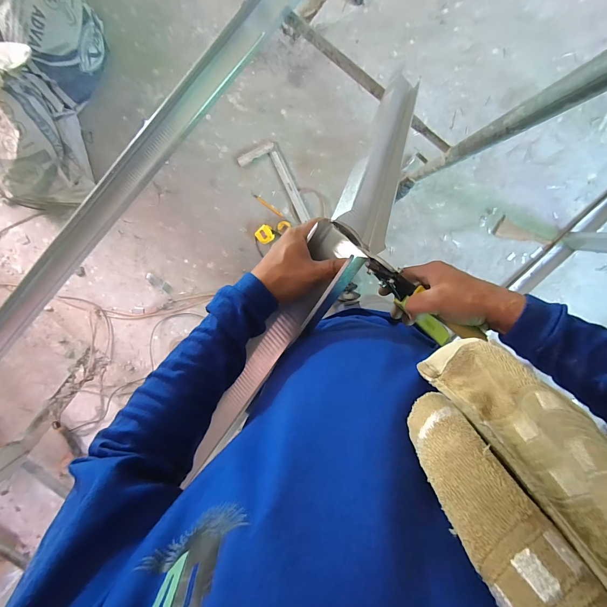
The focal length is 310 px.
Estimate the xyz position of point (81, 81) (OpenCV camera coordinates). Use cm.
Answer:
(-79.6, -79.6, 111.2)

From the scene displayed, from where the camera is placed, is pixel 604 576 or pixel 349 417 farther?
pixel 349 417

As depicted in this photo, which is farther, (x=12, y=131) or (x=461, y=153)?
(x=12, y=131)

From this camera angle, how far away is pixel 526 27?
1.073 metres

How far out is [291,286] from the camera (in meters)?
0.367

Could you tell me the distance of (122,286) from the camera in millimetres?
1329

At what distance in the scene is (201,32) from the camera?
3.745ft

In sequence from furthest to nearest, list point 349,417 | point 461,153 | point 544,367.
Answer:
point 461,153 > point 544,367 > point 349,417

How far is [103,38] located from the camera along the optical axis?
3.645 ft

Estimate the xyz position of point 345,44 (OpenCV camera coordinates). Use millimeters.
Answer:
(156, -956, 1143)

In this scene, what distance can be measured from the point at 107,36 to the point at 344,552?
1633 mm

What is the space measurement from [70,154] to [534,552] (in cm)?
154.5

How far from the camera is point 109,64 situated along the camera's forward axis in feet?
3.744

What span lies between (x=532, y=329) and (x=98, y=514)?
0.411m

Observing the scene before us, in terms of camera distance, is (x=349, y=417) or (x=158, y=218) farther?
(x=158, y=218)

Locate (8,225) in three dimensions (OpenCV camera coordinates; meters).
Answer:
(-1.253, -0.331, 1.315)

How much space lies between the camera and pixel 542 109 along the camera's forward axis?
0.430 metres

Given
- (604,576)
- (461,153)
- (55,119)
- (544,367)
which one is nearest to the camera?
(604,576)

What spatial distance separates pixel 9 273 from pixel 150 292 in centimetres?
59.5

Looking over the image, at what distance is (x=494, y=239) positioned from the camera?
4.014ft

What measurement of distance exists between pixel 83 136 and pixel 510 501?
1.613 metres

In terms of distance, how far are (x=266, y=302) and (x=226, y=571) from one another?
26.3 cm

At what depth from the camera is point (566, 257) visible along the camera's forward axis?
1211 millimetres
